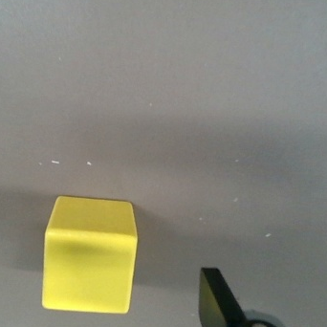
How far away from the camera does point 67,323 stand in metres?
0.269

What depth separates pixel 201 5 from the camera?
215mm

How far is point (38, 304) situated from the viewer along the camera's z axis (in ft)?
0.860

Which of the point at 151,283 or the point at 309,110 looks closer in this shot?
the point at 309,110

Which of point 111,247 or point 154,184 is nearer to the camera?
point 111,247

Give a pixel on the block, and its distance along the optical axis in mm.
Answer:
(89, 256), 201 mm

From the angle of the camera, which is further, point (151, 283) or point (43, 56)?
point (151, 283)

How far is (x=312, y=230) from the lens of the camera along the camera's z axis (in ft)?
0.883

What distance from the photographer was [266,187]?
0.838 ft

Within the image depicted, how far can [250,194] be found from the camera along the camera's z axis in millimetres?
255

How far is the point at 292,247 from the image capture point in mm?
271

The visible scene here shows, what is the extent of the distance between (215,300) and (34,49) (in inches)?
6.63

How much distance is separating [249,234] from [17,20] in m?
0.204

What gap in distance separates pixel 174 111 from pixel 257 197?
0.082m

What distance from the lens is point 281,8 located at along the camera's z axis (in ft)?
0.727

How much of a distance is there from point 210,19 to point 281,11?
43mm

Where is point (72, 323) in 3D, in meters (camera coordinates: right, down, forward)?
(-0.067, 0.117, 0.270)

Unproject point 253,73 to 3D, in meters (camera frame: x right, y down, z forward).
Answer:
(0.055, -0.055, 0.231)
